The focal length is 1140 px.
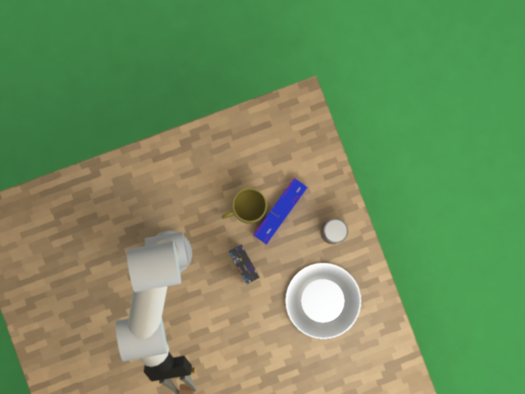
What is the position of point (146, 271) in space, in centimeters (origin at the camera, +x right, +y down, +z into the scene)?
(-24.4, 15.6, 239.7)

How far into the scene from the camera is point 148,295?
2447 millimetres

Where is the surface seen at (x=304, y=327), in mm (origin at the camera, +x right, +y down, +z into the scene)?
(115, 354, 3108)

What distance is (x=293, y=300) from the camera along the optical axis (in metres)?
3.115

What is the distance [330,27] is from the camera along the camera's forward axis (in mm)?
4123

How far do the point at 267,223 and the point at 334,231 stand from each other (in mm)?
195

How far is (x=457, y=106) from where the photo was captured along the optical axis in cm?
411.4

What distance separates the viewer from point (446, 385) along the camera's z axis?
13.281ft

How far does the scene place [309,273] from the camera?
10.238 feet

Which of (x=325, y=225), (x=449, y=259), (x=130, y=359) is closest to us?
(x=130, y=359)

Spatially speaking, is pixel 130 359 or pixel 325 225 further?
pixel 325 225

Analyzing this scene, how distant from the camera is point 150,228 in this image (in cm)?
313.6

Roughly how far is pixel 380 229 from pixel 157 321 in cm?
170.5

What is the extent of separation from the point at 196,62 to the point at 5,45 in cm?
68.8

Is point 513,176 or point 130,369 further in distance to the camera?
point 513,176

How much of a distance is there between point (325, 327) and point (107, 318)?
59.6 centimetres

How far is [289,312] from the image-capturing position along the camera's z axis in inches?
122.24
